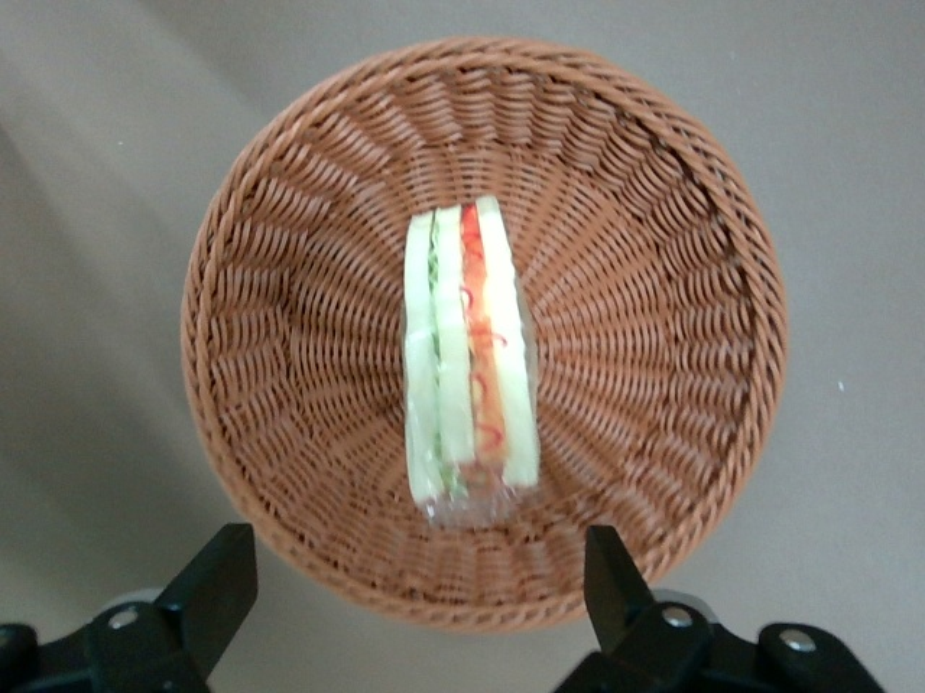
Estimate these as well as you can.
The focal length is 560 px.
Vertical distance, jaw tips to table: 16.9 centimeters
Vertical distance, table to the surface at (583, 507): 1.7 centimeters
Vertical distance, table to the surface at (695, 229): 3.6 centimeters
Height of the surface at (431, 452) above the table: 12.2 centimeters
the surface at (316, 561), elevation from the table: 5.2 centimeters
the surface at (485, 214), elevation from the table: 4.3 centimeters
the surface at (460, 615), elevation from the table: 5.3 centimeters
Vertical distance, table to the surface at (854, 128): 0.0 centimeters
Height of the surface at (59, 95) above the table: 0.0 centimeters
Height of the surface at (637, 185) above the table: 2.5 centimeters
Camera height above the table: 32.1 centimeters
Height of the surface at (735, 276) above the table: 4.9 centimeters
